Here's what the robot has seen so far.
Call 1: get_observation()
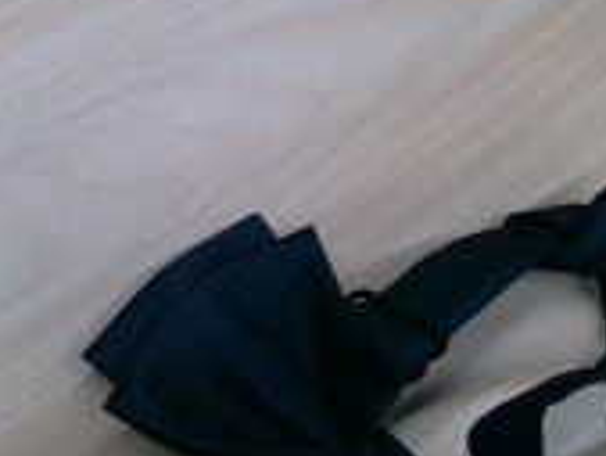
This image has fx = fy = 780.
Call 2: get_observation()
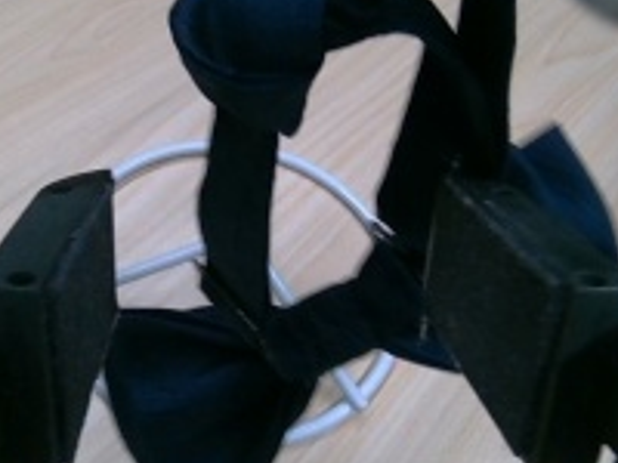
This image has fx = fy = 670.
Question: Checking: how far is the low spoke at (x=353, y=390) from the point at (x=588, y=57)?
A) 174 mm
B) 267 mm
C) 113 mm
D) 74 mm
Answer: B)

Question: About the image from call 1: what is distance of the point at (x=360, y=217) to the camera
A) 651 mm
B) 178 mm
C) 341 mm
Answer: B)

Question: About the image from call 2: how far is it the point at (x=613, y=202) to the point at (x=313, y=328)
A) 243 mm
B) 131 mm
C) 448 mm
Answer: A)

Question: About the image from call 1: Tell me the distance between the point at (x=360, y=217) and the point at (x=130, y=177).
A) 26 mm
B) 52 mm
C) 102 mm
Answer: B)

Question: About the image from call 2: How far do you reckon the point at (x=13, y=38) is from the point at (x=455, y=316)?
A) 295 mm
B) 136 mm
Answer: A)

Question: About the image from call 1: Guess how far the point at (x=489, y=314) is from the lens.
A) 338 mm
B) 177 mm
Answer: B)

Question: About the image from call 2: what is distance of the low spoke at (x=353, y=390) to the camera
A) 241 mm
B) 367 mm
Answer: A)

